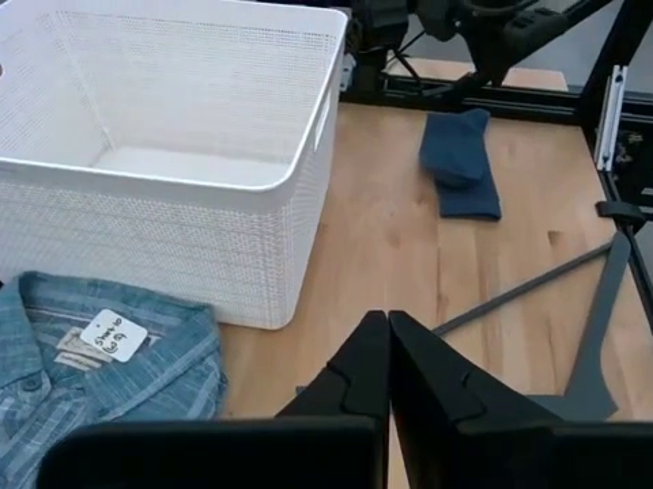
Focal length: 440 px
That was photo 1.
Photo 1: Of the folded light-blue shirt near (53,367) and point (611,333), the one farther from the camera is point (611,333).
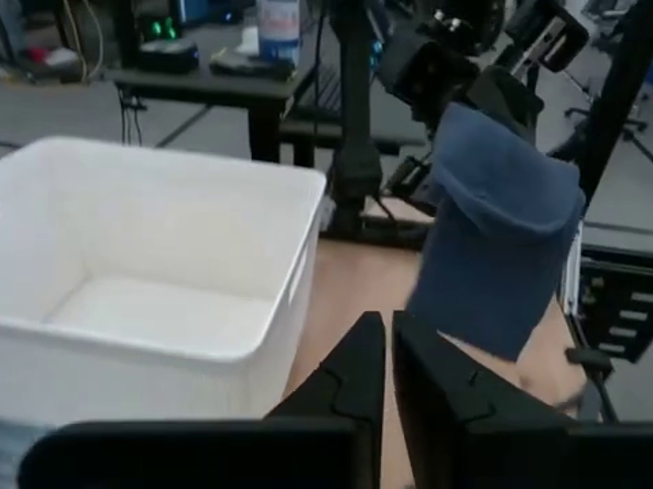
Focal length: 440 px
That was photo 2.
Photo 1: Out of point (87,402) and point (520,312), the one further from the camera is point (520,312).
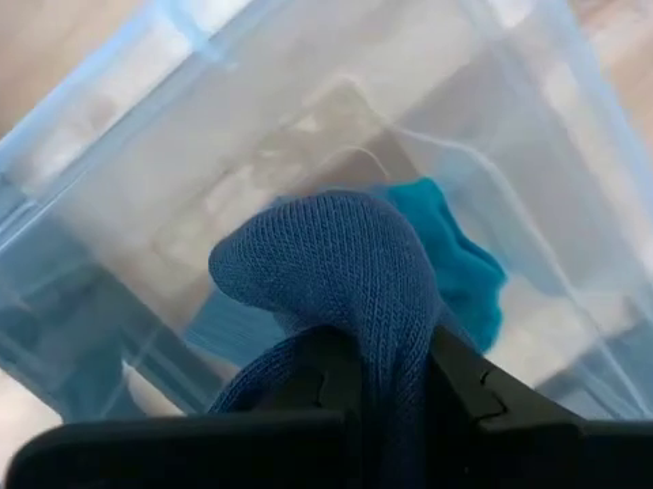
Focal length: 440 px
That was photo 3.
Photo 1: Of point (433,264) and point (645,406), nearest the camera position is point (645,406).
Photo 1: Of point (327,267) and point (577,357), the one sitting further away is point (327,267).
